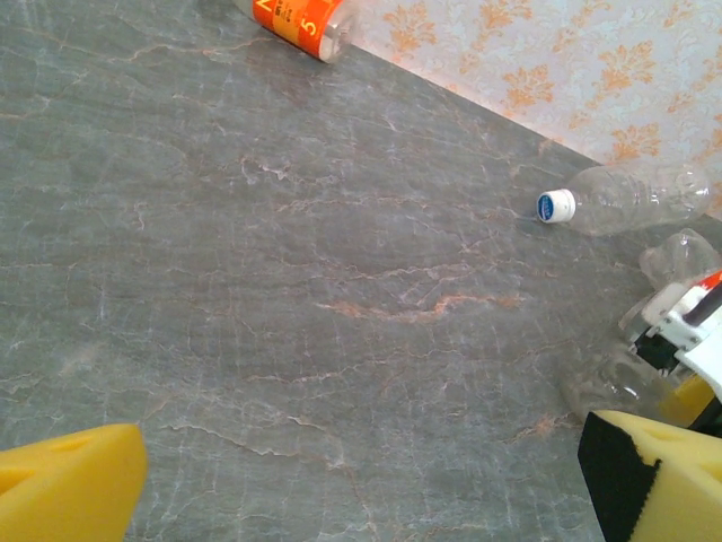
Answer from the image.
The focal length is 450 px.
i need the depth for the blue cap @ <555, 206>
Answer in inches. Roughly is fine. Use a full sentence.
Relative to the camera, the blue cap @ <555, 206> sits at a depth of 16 in.
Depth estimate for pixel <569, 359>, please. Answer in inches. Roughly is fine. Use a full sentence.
The z-distance from the camera to pixel <569, 359> is 14 in.
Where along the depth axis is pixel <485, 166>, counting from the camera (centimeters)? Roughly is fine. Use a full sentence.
In camera coordinates, pixel <485, 166> has a depth of 45 cm.
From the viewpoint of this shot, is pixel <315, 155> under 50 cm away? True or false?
true
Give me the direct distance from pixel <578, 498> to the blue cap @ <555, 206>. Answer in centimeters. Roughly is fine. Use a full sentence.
In the real scene, pixel <578, 498> and the blue cap @ <555, 206> are separated by 24 cm, point to point.
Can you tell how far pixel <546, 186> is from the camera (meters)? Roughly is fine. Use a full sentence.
In camera coordinates, pixel <546, 186> has a depth of 0.46 m.
